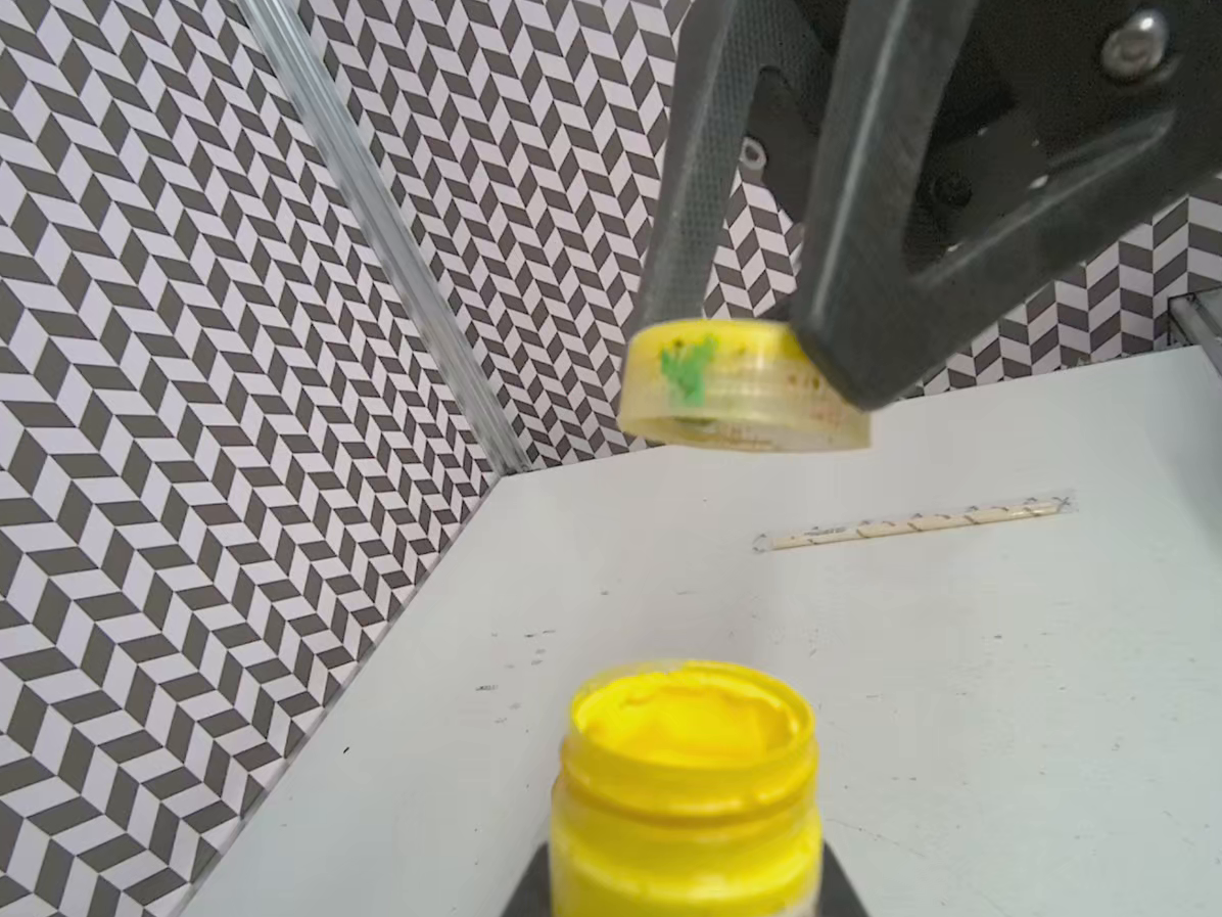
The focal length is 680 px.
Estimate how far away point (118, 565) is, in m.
0.477
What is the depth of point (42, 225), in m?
0.465
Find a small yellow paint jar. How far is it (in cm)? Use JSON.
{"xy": [687, 817], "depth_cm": 7.4}
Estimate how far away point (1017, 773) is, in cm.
33.0
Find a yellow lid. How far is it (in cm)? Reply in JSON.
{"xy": [721, 382], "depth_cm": 8.1}
